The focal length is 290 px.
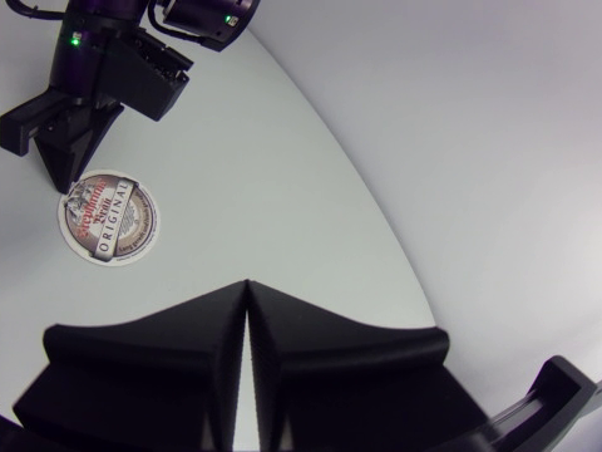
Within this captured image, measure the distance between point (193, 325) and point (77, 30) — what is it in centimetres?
20.3

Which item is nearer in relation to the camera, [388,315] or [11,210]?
[11,210]

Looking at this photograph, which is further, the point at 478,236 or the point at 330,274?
the point at 478,236

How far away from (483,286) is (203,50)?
84.6cm

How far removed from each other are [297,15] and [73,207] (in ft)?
2.369

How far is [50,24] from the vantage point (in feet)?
0.705

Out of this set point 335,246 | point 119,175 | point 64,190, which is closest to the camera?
point 64,190

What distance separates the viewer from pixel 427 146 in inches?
23.49

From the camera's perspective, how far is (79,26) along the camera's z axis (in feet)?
0.366

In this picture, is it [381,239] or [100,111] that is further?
[381,239]

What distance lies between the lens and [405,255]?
714 mm

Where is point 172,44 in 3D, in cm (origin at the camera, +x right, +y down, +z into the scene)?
(-21.9, -32.9, 40.0)

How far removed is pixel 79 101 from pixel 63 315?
167 mm

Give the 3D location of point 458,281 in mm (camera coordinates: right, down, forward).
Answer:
(416, 147, 657)

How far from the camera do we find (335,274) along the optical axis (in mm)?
438

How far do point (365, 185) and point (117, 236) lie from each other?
0.592 m

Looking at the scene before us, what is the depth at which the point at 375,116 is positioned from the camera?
0.634m

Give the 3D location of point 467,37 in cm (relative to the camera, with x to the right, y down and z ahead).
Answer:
(39.0, -39.5, 44.5)

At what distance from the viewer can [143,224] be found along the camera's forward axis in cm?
24.4

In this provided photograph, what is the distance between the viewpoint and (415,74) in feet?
1.793

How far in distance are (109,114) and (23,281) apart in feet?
0.535

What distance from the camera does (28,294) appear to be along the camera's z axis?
0.450 ft

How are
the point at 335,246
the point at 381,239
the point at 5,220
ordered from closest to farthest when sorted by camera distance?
the point at 5,220 → the point at 335,246 → the point at 381,239
